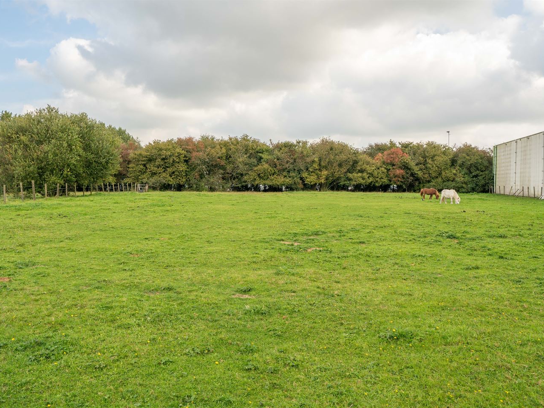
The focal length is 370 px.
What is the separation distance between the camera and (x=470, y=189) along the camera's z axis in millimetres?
62295

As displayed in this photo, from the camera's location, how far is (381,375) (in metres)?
6.06

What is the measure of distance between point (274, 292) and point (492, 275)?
7060mm

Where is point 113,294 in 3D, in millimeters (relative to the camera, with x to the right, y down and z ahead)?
(-4189, 2391, 9882)

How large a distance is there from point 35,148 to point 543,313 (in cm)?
4598

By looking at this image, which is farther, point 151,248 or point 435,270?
point 151,248

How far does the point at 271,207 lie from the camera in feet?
101

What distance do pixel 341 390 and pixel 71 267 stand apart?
1044cm

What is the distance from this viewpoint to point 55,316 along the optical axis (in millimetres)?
8344

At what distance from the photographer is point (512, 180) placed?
50.7 metres

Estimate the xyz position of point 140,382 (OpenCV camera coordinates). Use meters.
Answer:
(-2.07, 2.81, 5.87)

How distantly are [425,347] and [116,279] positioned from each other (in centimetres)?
866

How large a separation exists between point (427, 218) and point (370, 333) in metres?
17.3

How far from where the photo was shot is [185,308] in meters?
8.92

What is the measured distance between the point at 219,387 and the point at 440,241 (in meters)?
13.9

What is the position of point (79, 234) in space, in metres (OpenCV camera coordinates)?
(-9.41, 1.51, 18.26)

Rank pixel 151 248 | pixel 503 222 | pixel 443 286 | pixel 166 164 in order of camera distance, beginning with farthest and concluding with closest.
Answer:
pixel 166 164
pixel 503 222
pixel 151 248
pixel 443 286

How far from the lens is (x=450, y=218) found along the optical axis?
22550 mm

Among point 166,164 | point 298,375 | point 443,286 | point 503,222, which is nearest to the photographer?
point 298,375

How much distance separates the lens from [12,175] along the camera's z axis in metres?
40.9

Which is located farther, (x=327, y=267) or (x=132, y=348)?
(x=327, y=267)

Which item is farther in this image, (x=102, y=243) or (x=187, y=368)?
(x=102, y=243)

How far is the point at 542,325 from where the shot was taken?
7.78 m
